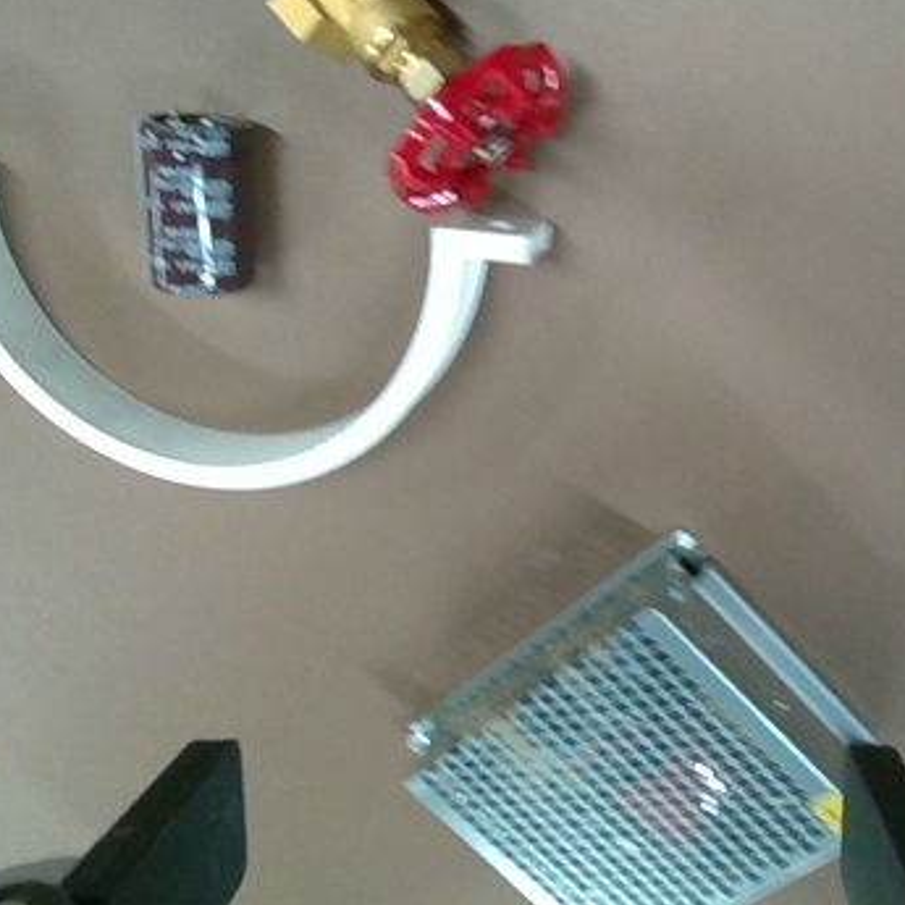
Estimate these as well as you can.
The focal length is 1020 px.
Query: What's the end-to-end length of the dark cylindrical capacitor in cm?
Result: A ruler laid along the dark cylindrical capacitor would read about 4.7 cm.
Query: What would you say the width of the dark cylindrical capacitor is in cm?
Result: A grasp on the dark cylindrical capacitor requires a jaw opening of about 2.7 cm.
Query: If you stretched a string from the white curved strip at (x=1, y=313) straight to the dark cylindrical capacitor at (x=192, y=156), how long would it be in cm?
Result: The segment joining the white curved strip at (x=1, y=313) and the dark cylindrical capacitor at (x=192, y=156) has a length of 9.1 cm.
